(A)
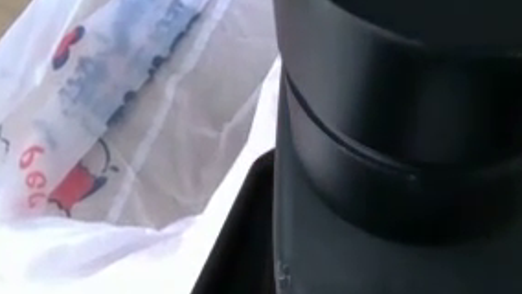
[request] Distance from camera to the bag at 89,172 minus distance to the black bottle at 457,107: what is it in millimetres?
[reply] It's 343 mm farther away.
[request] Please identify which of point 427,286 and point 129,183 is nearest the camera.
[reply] Point 427,286, I think.
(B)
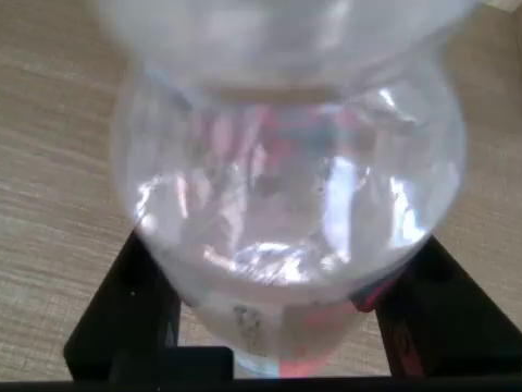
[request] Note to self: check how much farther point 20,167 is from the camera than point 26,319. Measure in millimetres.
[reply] I'd say 28 mm.
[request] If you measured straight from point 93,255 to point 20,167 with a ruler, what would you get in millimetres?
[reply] Close to 72 mm.
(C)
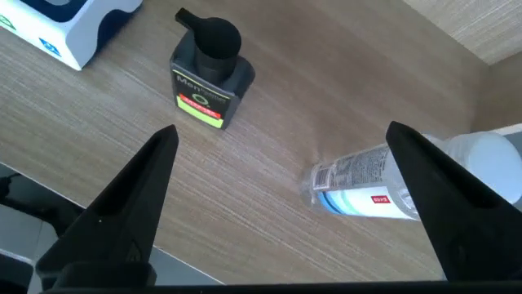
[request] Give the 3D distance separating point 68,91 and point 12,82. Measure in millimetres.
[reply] ~51 mm
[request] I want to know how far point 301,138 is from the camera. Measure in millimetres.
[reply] Roughly 337 mm from the viewpoint.
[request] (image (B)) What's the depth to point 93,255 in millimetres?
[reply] 194 mm from the camera.
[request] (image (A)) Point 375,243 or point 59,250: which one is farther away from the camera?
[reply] The more distant is point 59,250.
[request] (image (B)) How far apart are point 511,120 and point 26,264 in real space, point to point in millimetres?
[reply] I'd say 381 mm.
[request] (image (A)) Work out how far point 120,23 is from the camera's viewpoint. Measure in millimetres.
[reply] Maybe 390 mm.
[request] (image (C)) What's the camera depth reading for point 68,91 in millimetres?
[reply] Its depth is about 279 mm.
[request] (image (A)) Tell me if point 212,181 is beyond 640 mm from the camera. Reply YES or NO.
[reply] NO
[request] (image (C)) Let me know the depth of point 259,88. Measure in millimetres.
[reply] The depth is 337 mm.
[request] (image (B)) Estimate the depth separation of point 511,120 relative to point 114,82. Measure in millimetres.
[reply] Around 76 mm, I think.
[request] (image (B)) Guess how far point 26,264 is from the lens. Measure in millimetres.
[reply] Close to 183 mm.
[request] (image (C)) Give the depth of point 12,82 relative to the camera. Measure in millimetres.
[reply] It's roughly 267 mm from the lens.
